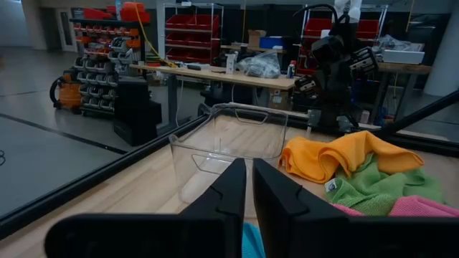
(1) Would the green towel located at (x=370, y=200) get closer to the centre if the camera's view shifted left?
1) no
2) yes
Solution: 1
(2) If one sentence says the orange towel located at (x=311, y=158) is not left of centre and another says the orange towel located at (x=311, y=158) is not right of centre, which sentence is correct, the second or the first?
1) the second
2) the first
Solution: 2
